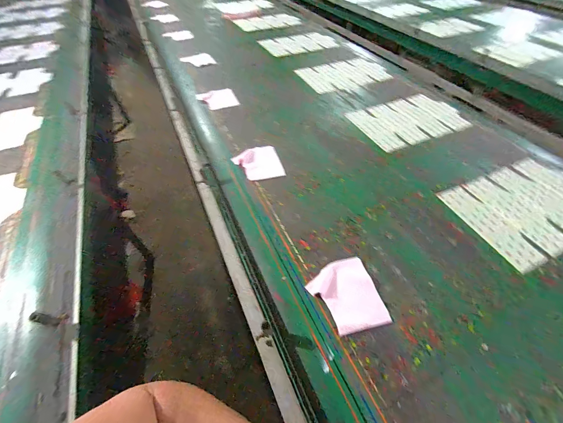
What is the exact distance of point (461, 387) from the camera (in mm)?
481

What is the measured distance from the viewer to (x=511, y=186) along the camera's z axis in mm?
850

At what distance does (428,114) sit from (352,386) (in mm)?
1163

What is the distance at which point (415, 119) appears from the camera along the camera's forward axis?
3.673 feet

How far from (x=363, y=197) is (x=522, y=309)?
0.46 m

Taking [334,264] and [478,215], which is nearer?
[334,264]

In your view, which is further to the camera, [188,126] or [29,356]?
[188,126]

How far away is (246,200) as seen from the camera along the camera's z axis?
788 mm

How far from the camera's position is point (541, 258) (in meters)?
0.66

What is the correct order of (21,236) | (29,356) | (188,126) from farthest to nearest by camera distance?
1. (188,126)
2. (21,236)
3. (29,356)

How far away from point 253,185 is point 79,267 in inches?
21.50

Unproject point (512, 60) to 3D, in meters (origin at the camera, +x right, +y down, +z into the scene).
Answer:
(1.451, -0.951, 1.540)

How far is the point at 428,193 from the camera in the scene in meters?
0.83

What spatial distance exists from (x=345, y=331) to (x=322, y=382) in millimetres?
112

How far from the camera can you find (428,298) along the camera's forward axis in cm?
59.2

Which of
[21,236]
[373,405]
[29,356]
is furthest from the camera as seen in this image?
[21,236]

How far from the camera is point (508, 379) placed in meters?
0.48

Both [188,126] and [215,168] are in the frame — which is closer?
[215,168]

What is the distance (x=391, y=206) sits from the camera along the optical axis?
0.78m

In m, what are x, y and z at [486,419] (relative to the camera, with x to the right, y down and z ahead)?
(0.381, 0.386, 0.456)

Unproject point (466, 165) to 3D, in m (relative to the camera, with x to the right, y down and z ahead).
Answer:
(0.691, -0.170, 0.915)

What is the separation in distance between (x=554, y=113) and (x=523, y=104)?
0.466 feet

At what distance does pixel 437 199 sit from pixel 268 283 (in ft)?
2.04
